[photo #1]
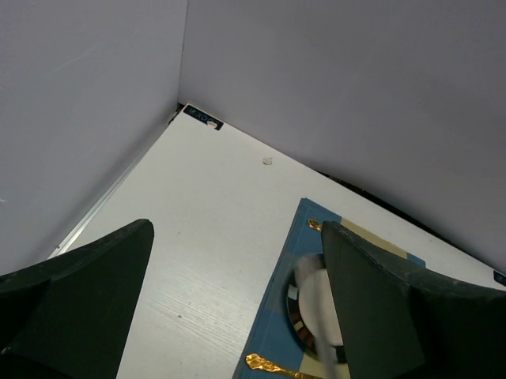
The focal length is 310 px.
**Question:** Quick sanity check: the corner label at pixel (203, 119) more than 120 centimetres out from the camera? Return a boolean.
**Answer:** false

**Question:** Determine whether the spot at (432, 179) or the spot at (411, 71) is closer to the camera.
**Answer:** the spot at (411, 71)

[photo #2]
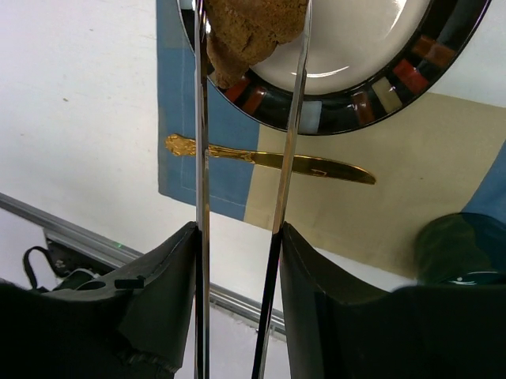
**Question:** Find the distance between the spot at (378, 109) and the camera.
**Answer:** 24 centimetres

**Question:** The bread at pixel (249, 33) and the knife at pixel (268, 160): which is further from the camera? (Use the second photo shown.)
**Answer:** the knife

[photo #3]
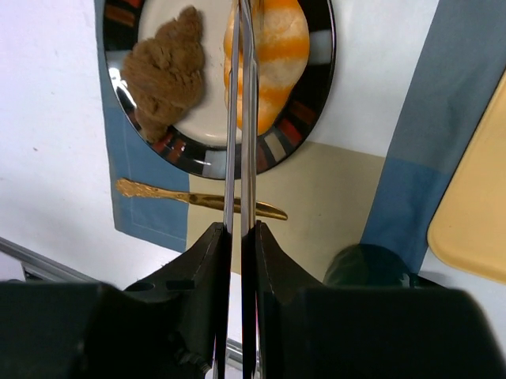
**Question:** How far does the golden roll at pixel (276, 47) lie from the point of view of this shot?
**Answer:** 22 centimetres

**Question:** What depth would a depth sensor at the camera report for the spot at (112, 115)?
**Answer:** 36 centimetres

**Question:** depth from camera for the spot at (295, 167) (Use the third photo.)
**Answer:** 30 centimetres

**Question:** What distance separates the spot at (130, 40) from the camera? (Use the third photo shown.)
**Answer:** 29 centimetres

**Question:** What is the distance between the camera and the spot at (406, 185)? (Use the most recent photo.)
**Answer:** 27 centimetres

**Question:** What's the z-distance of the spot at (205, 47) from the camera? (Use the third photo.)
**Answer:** 28 centimetres

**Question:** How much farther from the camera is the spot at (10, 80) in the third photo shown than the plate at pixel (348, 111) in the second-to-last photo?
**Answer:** 15 centimetres

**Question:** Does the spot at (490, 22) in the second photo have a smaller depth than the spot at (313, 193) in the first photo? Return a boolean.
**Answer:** true

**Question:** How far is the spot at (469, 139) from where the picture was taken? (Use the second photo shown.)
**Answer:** 24 centimetres

